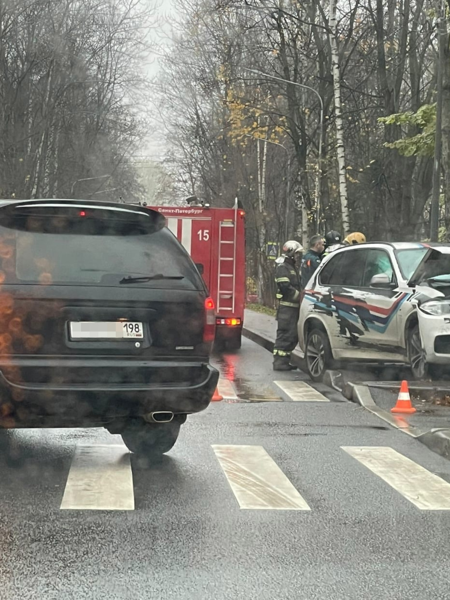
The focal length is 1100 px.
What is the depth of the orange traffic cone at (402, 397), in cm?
1152.3
